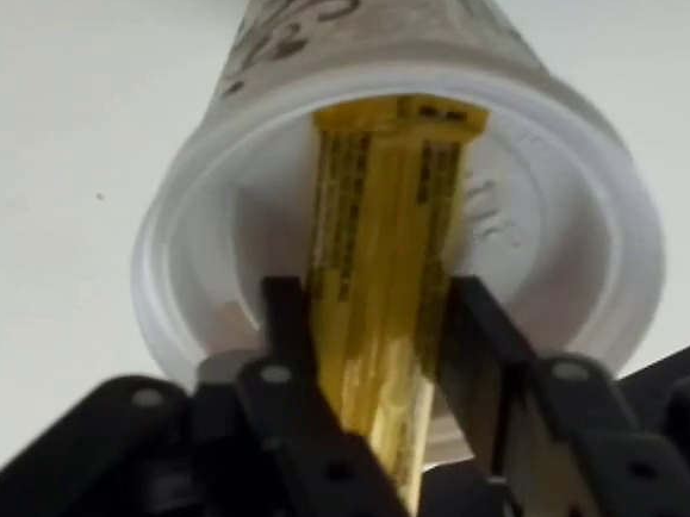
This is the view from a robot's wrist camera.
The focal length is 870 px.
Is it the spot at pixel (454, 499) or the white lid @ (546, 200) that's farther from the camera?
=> The spot at pixel (454, 499) sits farther back.
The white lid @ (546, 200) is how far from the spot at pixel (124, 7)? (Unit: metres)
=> Just about 0.143 metres.
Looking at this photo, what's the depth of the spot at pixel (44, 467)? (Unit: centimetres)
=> Close to 10.1 centimetres.
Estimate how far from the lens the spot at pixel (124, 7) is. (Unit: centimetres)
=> About 24.8 centimetres from the camera.
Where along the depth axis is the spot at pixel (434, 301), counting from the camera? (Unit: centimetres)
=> It's roughly 16.9 centimetres from the lens.
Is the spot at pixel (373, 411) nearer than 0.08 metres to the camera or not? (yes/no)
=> no
